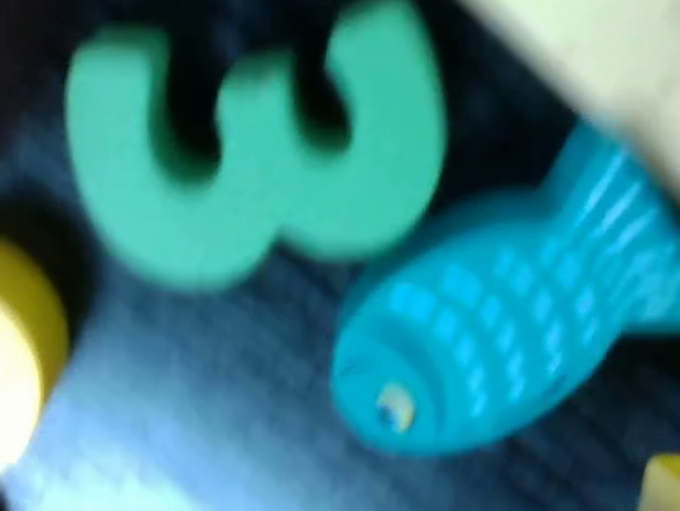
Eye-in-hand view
Imagine wiping the image blank with a sideways stroke beginning at the left border. Does the teal fish vanish ahead of the centre point?
Answer: No.
Which half of the photo could be discarded by mistake without losing the teal fish, right or left?
Answer: Left.
